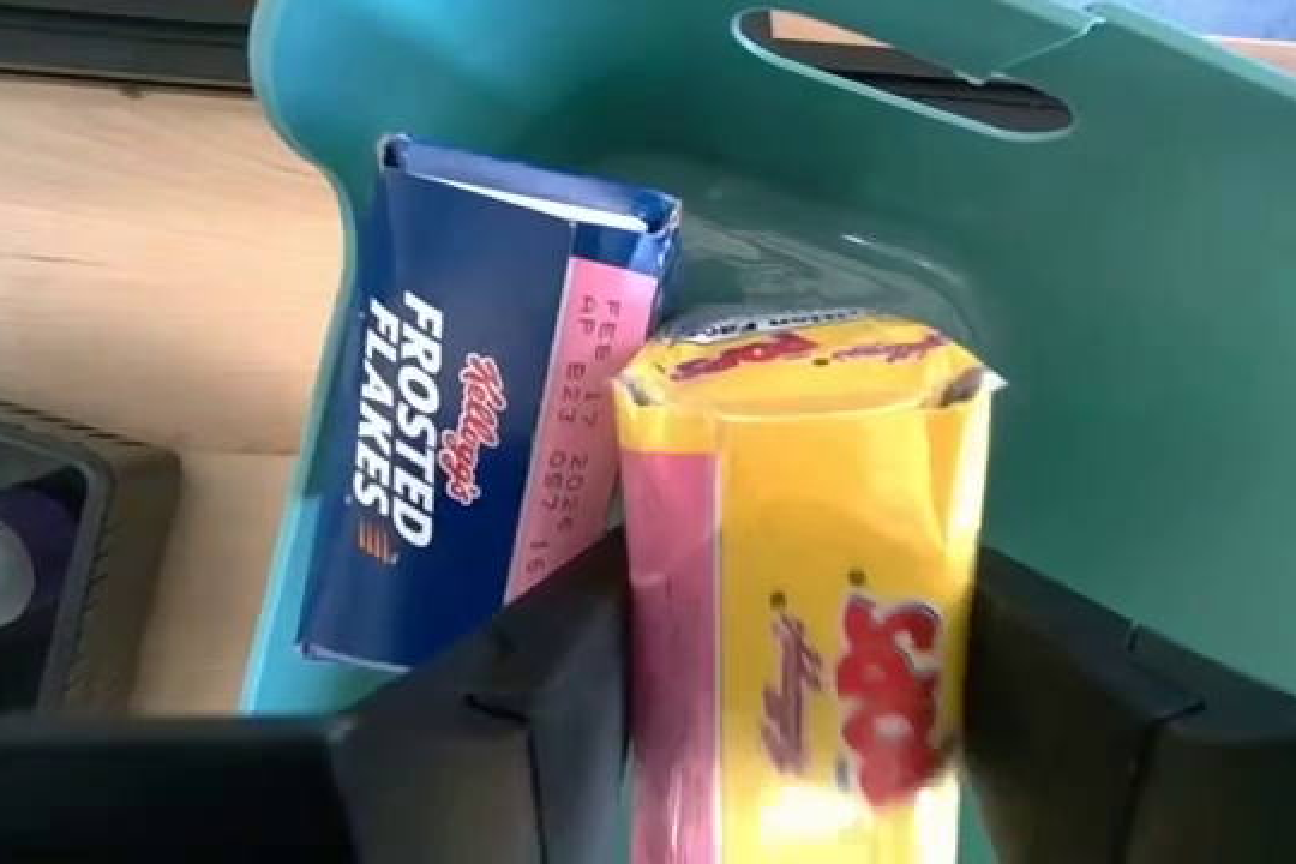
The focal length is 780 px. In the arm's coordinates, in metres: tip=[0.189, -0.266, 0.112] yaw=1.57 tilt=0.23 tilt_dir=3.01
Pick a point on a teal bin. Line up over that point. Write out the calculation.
Teal bin: at (1203, 361)
Where the gripper would land: (794, 560)
Error right in the image ≈ 0.084 m
Error up in the image ≈ 0.026 m
Image right, in the arm's axes = (cos(yaw), sin(yaw)) = (cos(1.57), sin(1.57)) = (0.001, 1.000)
Image up, in the arm's axes = (-sin(yaw), cos(yaw)) = (-1.000, 0.001)
Move = error right × image right + error up × image up = 0.084 × (0.001, 1.000) + 0.026 × (-1.000, 0.001) = (-0.026, 0.084) m
New position = tip + move = (0.189, -0.266) + (-0.026, 0.084) = (0.163, -0.182) m
Distance to move = √((-0.026)² + 0.084²) = 0.088 m
Lined up already (within 0.02 m)? 0.088 ≥ 0.02, so no
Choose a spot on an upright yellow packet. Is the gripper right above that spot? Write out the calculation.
Upright yellow packet: at (807, 553)
Where the gripper would land: (794, 560)
Error right in the image ≈ -0.002 m
Error up in the image ≈ 0.010 m
Image right, in the arm's axes = (cos(yaw), sin(yaw)) = (cos(1.57), sin(1.57)) = (0.001, 1.000)
Image up, in the arm's axes = (-sin(yaw), cos(yaw)) = (-1.000, 0.001)
Move = error right × image right + error up × image up = -0.002 × (0.001, 1.000) + 0.010 × (-1.000, 0.001) = (-0.010, -0.002) m
New position = tip + move = (0.189, -0.266) + (-0.010, -0.002) = (0.179, -0.268) m
Distance to move = √((-0.010)² + (-0.002)²) = 0.010 m
Lined up (within 0.02 m)? 0.010 < 0.02, so yes
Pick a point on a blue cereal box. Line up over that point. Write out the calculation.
Blue cereal box: at (471, 469)
Where the gripper would land: (794, 560)
Error right in the image ≈ -0.042 m
Error up in the image ≈ 0.014 m
Image right, in the arm's axes = (cos(yaw), sin(yaw)) = (cos(1.57), sin(1.57)) = (0.001, 1.000)
Image up, in the arm's axes = (-sin(yaw), cos(yaw)) = (-1.000, 0.001)
Move = error right × image right + error up × image up = -0.042 × (0.001, 1.000) + 0.014 × (-1.000, 0.001) = (-0.014, -0.042) m
New position = tip + move = (0.189, -0.266) + (-0.014, -0.042) = (0.175, -0.308) m
Distance to move = √((-0.014)² + (-0.042)²) = 0.044 m
Lined up already (within 0.02 m)? 0.044 ≥ 0.02, so no
